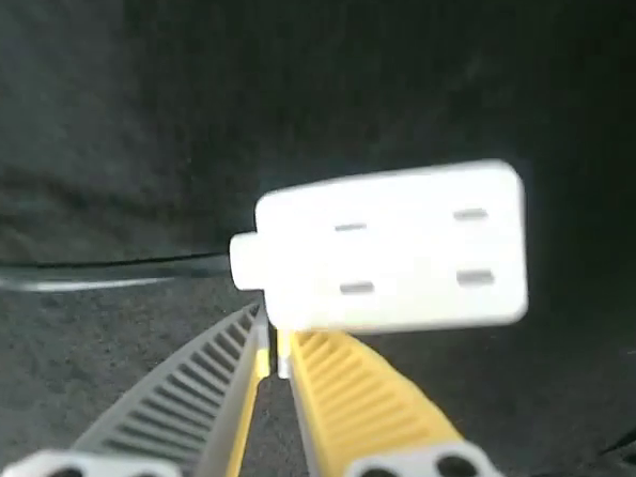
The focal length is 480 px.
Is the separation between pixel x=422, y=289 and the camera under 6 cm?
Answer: no
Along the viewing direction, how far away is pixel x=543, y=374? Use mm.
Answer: I'd estimate 157 mm.
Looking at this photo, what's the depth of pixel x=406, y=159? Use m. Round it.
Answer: It's roughly 0.11 m from the lens.
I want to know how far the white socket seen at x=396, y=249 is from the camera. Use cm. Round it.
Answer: That's 10 cm.
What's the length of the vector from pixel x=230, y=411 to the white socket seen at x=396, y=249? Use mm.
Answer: Estimated: 46 mm.
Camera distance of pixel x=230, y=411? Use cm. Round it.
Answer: Maybe 9 cm.
